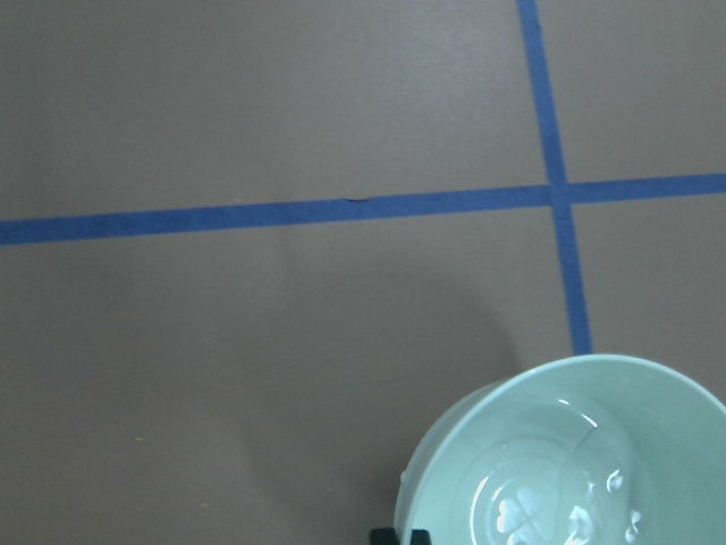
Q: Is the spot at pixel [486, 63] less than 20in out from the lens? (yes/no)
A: Yes.
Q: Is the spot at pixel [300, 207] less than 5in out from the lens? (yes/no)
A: No.
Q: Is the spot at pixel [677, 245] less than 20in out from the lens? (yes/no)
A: Yes.
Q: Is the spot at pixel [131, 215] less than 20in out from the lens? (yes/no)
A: Yes.
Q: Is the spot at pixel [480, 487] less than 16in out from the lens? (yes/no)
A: Yes.
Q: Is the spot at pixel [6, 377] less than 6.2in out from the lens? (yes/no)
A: No.
